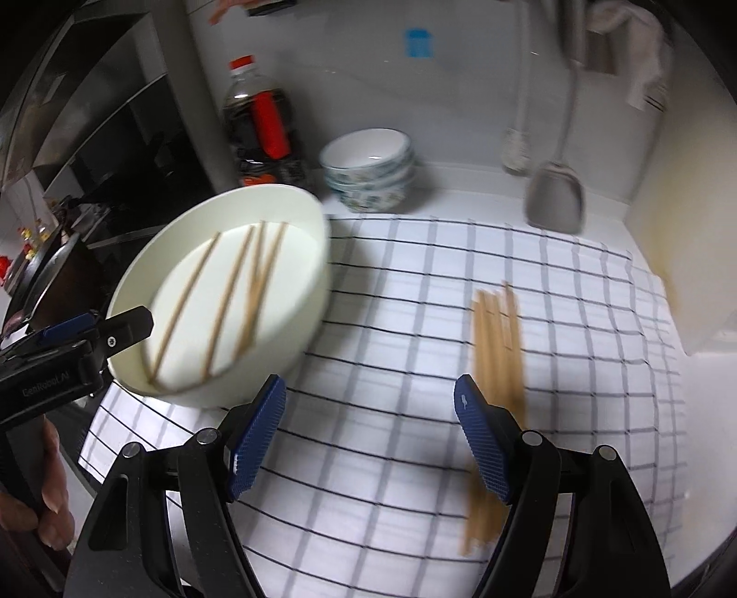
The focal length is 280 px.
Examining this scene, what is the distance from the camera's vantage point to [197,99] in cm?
28.8

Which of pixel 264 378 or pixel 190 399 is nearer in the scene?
pixel 190 399

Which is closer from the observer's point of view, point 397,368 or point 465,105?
point 397,368

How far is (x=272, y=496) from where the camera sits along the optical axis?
190 millimetres

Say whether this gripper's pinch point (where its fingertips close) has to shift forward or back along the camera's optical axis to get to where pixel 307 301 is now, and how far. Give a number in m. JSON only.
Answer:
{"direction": "forward", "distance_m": 0.085}

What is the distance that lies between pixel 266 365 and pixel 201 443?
145 mm

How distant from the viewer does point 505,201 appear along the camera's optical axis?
381 millimetres

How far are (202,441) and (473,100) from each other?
0.437 metres

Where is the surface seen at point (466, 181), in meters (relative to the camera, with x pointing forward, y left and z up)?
(0.389, -0.149, 0.207)

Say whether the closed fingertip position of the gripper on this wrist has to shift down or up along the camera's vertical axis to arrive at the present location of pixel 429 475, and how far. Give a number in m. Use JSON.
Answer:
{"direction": "down", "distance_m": 0.090}

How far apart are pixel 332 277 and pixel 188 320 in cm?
17.8

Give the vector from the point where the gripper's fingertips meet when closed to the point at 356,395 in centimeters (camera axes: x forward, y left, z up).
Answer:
(11.0, 1.3, -3.5)

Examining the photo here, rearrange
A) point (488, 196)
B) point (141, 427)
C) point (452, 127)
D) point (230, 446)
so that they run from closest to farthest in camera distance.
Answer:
1. point (230, 446)
2. point (141, 427)
3. point (452, 127)
4. point (488, 196)

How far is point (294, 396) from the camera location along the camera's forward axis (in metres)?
0.242

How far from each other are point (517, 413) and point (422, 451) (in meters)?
0.088

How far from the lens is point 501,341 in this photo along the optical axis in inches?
9.73

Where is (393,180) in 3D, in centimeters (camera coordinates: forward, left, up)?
(31.7, -2.8, 16.2)

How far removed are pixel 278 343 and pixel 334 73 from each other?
368 millimetres

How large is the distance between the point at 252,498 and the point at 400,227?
32.7cm

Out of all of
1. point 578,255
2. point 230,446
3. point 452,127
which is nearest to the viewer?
point 230,446

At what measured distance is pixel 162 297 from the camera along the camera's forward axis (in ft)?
1.016

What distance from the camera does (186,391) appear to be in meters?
0.168

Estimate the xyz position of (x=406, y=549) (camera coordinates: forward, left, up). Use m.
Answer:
(0.159, -0.028, -0.178)

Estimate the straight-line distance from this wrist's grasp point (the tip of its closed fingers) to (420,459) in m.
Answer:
0.114

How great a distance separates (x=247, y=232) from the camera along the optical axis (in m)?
0.353

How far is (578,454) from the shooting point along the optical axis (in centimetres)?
6.4
